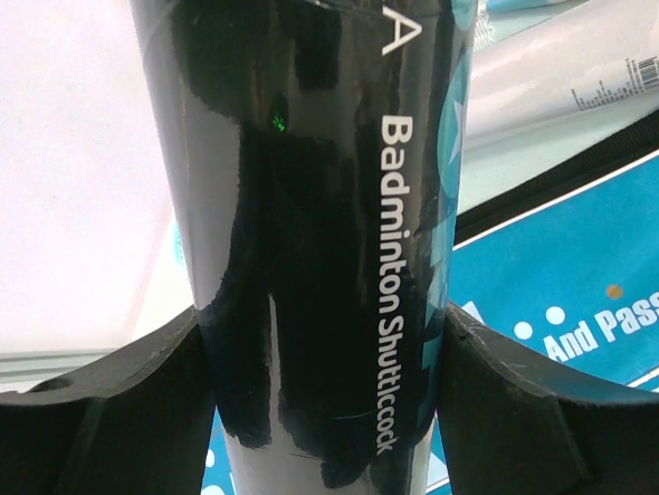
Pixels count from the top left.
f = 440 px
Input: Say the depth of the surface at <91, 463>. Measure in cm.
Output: approx. 6.1 centimeters
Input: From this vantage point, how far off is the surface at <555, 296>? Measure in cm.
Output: approx. 29.0 centimeters
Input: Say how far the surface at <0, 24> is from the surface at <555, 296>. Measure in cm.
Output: approx. 63.0 centimeters
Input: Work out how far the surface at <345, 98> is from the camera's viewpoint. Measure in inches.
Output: approx. 2.7 inches
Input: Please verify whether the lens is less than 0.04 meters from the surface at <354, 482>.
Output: no
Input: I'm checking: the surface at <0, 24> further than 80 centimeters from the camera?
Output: no
